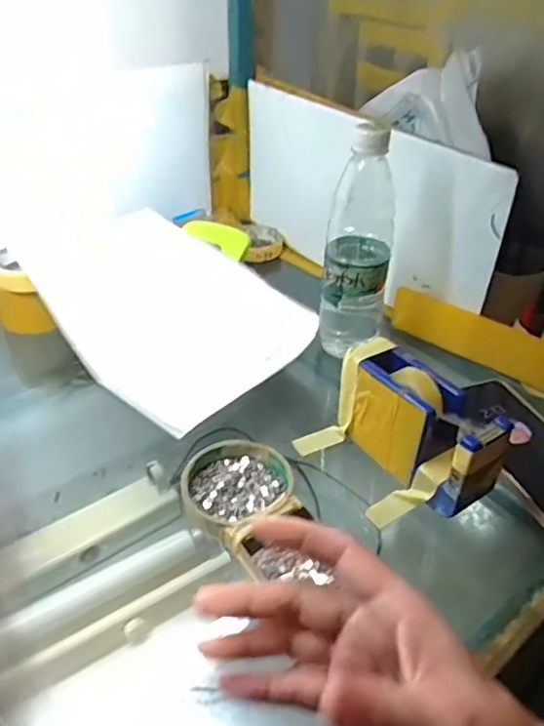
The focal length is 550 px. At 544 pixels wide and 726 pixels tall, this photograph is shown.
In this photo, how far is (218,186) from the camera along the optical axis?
34.40 inches

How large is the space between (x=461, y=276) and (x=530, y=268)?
0.351 feet

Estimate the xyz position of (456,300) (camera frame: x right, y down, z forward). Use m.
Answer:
(0.204, -0.069, 0.610)

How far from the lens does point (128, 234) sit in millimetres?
691

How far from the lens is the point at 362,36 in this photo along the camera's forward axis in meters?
0.784

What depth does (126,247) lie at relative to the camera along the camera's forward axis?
26.29 inches

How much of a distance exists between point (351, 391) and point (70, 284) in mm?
339

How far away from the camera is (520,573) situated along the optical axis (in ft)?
2.038

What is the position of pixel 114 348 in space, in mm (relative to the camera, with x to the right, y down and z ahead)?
(-161, -14, 565)

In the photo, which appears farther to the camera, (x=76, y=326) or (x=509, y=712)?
(x=76, y=326)

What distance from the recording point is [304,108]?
2.273 ft

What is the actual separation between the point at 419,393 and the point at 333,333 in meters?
0.188

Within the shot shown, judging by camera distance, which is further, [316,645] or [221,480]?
[221,480]

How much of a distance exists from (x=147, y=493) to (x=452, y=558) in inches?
14.64

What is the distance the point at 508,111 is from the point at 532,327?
251 mm

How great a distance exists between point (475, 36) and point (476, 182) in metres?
0.243

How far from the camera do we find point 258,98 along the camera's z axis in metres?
0.761

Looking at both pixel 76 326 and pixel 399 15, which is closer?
pixel 76 326

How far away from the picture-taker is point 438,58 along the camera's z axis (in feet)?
2.213

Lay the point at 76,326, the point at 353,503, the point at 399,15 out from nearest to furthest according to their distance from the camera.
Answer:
the point at 76,326, the point at 353,503, the point at 399,15

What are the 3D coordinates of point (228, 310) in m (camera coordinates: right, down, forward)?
(-0.047, -0.056, 0.597)

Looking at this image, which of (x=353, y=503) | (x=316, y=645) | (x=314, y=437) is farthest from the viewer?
(x=353, y=503)

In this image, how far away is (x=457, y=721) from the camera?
0.662ft
